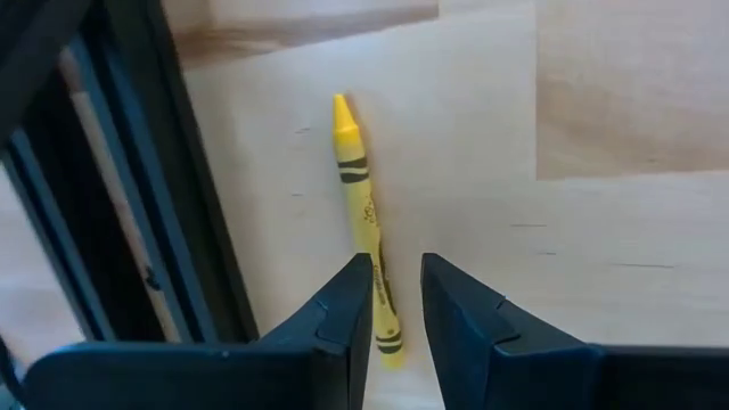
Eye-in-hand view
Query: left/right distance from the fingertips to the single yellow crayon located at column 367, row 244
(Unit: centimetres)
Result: 1.0 cm to the left or so.
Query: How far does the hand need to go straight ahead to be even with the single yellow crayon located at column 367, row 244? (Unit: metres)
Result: I'd say 0.013 m.
